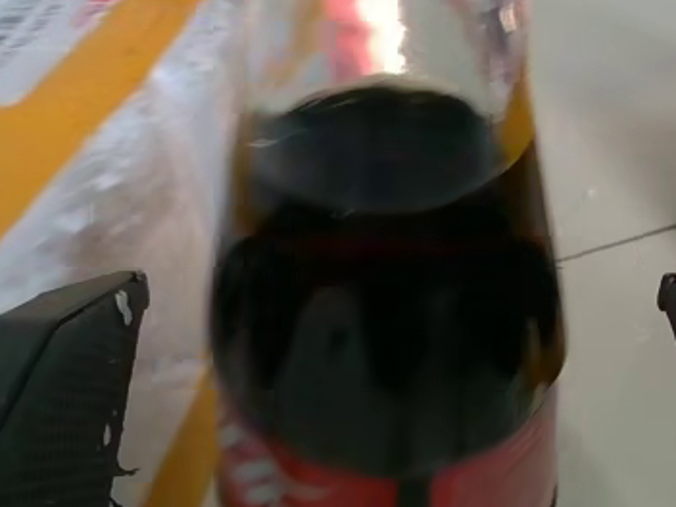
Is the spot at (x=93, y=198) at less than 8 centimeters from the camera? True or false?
false
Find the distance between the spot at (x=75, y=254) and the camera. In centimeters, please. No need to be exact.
approx. 13 centimeters
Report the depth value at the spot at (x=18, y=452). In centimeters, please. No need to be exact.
approx. 7 centimeters
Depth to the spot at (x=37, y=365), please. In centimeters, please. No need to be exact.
approx. 7 centimeters
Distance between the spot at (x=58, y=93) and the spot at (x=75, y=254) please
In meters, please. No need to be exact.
approx. 0.04 meters
